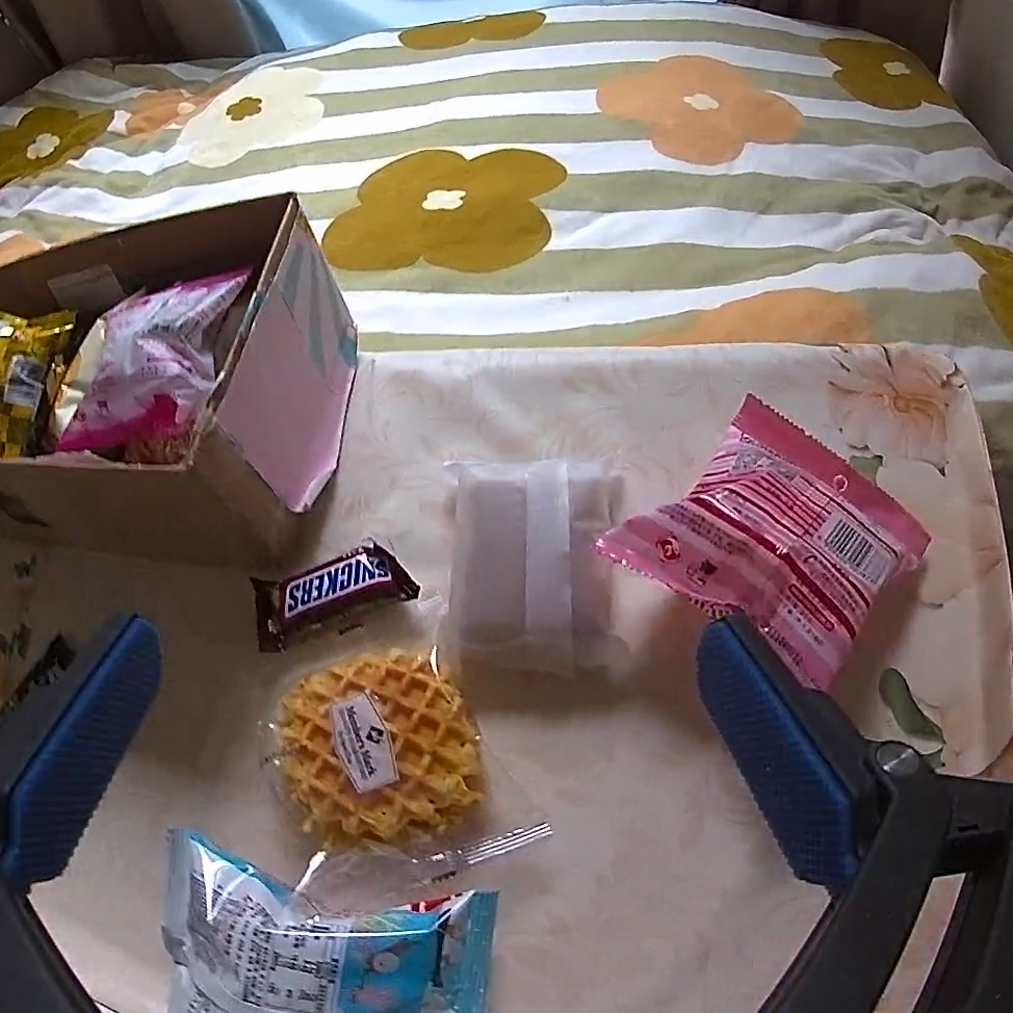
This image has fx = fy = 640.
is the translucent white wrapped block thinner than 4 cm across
no

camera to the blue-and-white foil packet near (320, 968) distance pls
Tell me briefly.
That's 16.7 cm.

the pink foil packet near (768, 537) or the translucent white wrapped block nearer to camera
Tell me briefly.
The pink foil packet.

